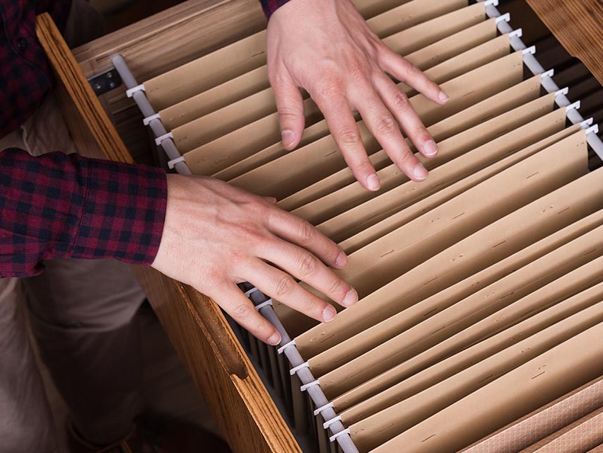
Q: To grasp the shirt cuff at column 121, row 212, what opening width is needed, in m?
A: roughly 0.090 meters
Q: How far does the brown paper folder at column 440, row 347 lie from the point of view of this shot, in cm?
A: roughly 124.5 centimeters
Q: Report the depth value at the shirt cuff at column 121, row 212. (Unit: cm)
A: roughly 127.4 centimeters
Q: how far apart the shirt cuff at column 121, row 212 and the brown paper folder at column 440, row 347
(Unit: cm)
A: roughly 32.4 centimeters
